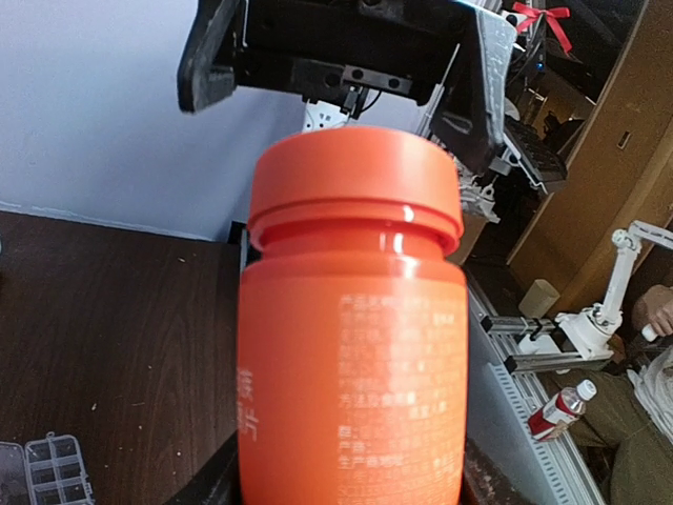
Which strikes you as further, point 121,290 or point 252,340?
point 121,290

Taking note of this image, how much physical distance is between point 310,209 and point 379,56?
132 mm

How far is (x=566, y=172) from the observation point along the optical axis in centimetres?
71.2

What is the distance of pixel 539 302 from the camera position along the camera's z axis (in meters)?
2.279

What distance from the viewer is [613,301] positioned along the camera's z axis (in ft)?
2.310

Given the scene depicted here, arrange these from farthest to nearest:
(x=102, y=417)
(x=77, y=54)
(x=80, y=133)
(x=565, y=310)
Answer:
(x=565, y=310), (x=80, y=133), (x=77, y=54), (x=102, y=417)

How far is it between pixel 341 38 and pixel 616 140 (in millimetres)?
2758

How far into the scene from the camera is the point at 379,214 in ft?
0.200

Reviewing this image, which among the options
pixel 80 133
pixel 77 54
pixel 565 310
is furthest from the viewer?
pixel 565 310

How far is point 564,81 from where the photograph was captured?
3.228 meters

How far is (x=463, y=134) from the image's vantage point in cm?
12.7

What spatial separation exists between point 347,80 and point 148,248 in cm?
53.7

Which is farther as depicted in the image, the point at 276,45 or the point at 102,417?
the point at 102,417

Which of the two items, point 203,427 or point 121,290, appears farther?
point 121,290

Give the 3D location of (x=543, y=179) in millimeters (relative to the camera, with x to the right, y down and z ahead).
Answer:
(328, -140, 515)

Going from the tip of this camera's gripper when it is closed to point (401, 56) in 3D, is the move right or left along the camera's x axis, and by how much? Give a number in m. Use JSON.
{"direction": "right", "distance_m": 0.026}

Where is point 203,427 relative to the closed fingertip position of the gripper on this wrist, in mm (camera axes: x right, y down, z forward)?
(-169, 141, 273)

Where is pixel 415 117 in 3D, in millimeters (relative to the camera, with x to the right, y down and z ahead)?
(135, -281, 633)

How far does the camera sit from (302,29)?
0.467 feet

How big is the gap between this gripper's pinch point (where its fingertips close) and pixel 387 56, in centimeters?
16.8

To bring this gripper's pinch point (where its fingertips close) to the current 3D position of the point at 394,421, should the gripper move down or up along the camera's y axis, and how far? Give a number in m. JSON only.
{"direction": "up", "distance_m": 0.027}

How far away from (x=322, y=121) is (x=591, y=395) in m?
0.588

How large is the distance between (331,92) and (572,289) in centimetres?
267.9

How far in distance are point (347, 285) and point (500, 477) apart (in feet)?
0.198

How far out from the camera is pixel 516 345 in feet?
2.320

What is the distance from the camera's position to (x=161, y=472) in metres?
0.302

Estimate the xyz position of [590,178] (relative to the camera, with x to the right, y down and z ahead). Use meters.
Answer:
(1.823, -0.636, 2.160)
